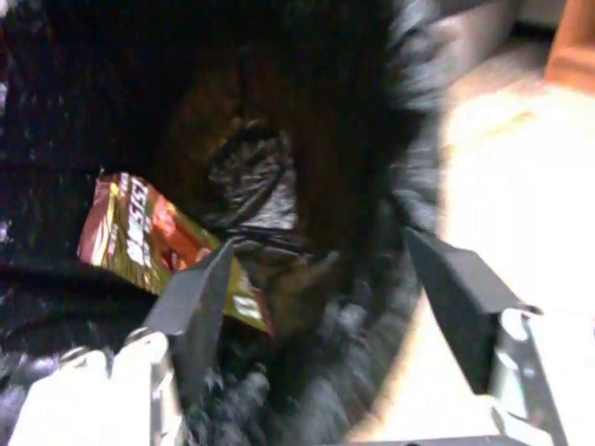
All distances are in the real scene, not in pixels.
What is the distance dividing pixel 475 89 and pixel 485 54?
22.4 centimetres

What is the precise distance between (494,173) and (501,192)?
0.06 metres

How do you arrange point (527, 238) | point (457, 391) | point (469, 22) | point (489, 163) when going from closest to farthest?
point (457, 391)
point (527, 238)
point (489, 163)
point (469, 22)

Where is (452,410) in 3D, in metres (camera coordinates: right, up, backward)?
(0.186, -0.173, -0.365)

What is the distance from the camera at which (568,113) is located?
840 mm

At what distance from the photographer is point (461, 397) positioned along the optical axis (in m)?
0.37

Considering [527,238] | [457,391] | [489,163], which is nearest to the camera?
[457,391]

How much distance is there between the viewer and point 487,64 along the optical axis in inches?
44.46

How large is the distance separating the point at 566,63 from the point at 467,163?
0.52 metres

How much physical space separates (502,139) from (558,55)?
0.38 metres

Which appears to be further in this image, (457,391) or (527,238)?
(527,238)

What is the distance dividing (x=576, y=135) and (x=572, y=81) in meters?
0.25

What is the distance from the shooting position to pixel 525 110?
872 millimetres

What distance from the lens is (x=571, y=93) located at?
2.992 feet

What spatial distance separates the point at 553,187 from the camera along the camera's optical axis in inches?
24.86

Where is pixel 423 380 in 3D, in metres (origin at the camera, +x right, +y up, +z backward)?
(0.162, -0.156, -0.391)

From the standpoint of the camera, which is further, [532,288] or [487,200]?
[487,200]

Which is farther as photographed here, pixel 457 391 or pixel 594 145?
pixel 594 145

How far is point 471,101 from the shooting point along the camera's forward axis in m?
0.94

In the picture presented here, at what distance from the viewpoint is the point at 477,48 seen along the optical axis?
3.452ft

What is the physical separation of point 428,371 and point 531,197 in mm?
416

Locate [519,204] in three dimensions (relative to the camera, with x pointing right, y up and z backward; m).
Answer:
(0.443, 0.023, -0.604)

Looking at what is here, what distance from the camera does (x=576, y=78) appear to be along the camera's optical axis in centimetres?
89.8
